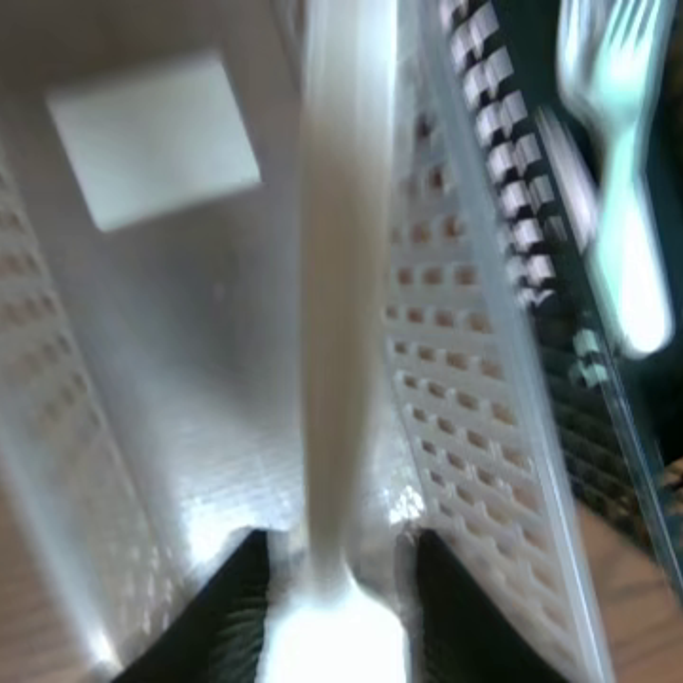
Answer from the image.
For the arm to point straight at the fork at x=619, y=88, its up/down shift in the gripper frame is 5.6 cm up.
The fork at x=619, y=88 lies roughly 22.1 cm from the fingertips.
